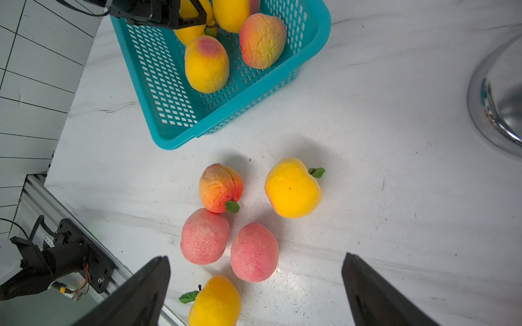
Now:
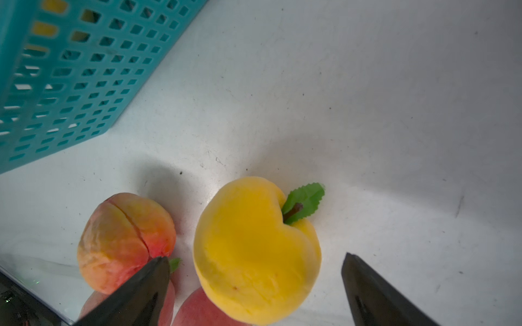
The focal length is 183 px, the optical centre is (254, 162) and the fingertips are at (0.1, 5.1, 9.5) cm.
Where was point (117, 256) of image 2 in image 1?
[225, 185]
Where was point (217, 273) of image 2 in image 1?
[282, 182]
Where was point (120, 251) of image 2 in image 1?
[226, 183]
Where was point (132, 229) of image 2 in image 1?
[230, 177]
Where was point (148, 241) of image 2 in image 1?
[236, 184]
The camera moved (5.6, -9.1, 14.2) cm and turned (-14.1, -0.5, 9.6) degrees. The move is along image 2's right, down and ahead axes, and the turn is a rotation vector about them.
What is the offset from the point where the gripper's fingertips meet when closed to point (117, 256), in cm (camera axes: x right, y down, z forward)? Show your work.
In image 1: (225, 185)
Lens distortion: small
Corrected for the turn = (225, 185) rotated by (14.1, 0.5, -9.6) degrees = (227, 144)
Disparity in y = 144 - 256 = -112 px
Pixels from centre = 144 - 162 = -18 px
Depth = (focal length * move down - pixels from centre * move ahead) / disparity = (183 * (-9.1) - (-18) * 14.2) / (-112) = (-1665.3 - (-255.6)) / (-112) = -1409.7 / (-112) = 12.6 cm
Right of the camera: about -9.4 cm
Down from the camera: about 6.0 cm
Offset = (right, down, depth) - fingertips = (-9.4, 6.0, 12.6) - (0.1, 5.1, 9.5) = (-9.5, 0.9, 3.1) cm
Between the fingers? no
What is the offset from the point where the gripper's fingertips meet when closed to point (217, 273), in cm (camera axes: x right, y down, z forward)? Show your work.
In image 1: (282, 182)
Lens distortion: small
Corrected for the turn = (282, 182) rotated by (14.1, 0.5, -9.6) degrees = (283, 132)
Disparity in y = 132 - 273 = -141 px
Pixels from centre = 132 - 162 = -30 px
Depth = (focal length * move down - pixels from centre * move ahead) / disparity = (183 * (-9.1) - (-30) * 14.2) / (-141) = (-1665.3 - (-426)) / (-141) = -1239.3 / (-141) = 8.8 cm
Right of the camera: about -1.7 cm
Down from the camera: about 4.9 cm
Offset = (right, down, depth) - fingertips = (-1.7, 4.9, 8.8) - (0.1, 5.1, 9.5) = (-1.8, -0.2, -0.7) cm
Between the fingers? yes
